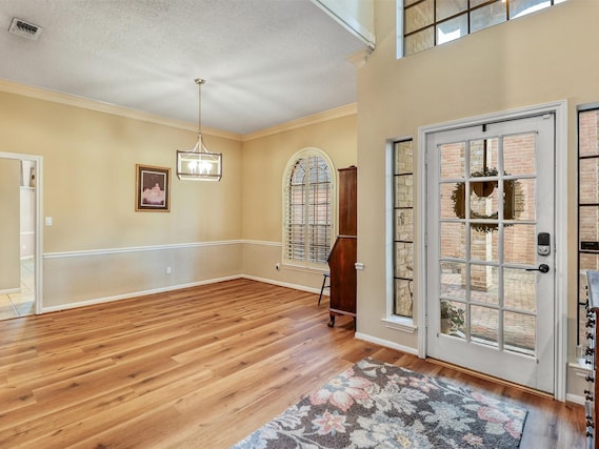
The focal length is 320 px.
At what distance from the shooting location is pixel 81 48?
3.09m

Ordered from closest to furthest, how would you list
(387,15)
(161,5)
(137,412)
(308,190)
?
(137,412)
(161,5)
(387,15)
(308,190)

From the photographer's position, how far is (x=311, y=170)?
549 cm

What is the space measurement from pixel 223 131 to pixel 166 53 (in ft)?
9.93

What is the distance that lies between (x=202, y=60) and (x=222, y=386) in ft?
10.4

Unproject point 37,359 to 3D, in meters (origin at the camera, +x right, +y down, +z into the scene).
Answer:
(-2.40, 1.23, 2.88)

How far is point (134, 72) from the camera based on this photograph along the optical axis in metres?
3.62

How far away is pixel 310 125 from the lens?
5.47 meters

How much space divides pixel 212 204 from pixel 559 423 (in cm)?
556

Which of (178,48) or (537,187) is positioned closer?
(537,187)

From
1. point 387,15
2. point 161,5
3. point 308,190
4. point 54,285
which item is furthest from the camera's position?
point 308,190

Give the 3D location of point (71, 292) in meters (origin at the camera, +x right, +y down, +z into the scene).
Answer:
(-3.24, 0.97, 4.47)

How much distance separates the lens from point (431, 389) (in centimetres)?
238

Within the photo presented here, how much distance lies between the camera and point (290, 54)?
3.26m

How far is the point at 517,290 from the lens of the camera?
2.50 meters

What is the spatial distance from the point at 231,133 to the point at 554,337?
5.81 meters

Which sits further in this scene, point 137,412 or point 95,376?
point 95,376

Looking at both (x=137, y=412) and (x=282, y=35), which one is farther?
(x=282, y=35)

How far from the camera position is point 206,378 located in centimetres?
257

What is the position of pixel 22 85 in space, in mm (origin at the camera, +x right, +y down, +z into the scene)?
(-3495, -1754, 3971)

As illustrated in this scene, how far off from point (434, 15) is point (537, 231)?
215 cm

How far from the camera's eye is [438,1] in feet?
9.71

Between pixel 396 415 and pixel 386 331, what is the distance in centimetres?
117
